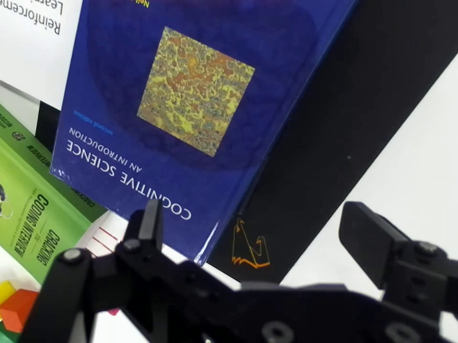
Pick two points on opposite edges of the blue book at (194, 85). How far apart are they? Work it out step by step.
True size ≈ 18.3 cm
Endpoints: (79, 19), (278, 133)
Size in the image = sqrt((278 - 79)^2 + (133 - 19)^2) = 229 px
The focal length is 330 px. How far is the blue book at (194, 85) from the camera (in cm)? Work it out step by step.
Depth = focal length * true size / size in the image = 330 * 18.3 / 229 = 26.4 cm
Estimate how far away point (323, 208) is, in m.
0.333
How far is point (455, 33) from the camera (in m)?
0.248
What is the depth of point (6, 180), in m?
0.430
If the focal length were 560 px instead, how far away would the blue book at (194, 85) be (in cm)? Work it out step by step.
Depth = focal length * true size / size in the image = 560 * 18.3 / 229 = 44.8 cm
